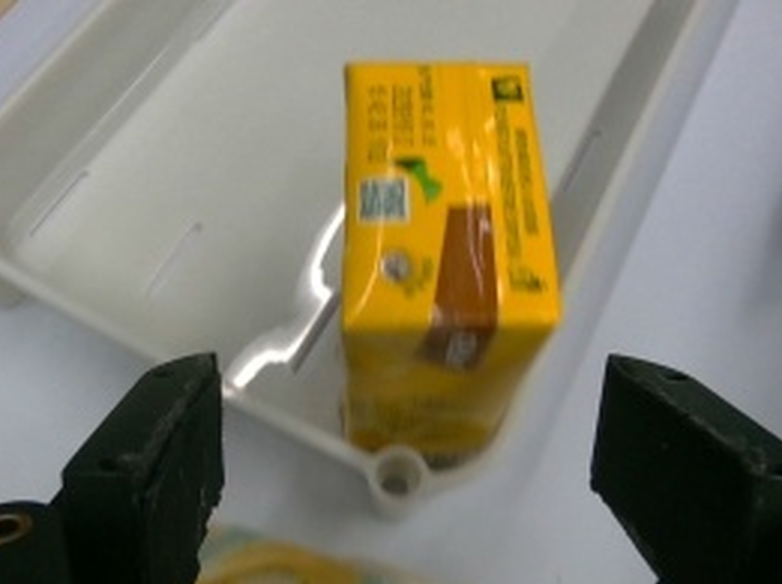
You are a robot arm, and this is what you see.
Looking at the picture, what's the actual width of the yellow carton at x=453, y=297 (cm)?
4.0 centimetres

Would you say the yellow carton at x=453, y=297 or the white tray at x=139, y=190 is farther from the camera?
The white tray

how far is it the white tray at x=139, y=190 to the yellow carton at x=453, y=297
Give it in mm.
181 millimetres

